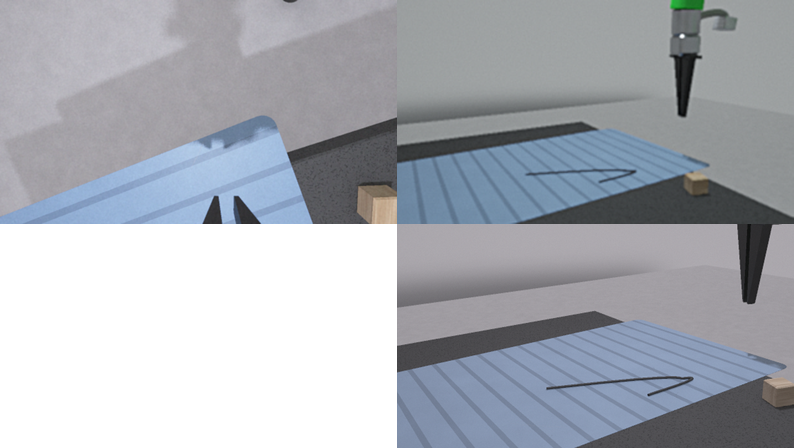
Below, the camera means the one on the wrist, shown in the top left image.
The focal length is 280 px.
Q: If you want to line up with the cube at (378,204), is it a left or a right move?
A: Right
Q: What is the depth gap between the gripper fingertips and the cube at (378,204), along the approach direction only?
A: Approx. 5.8 cm
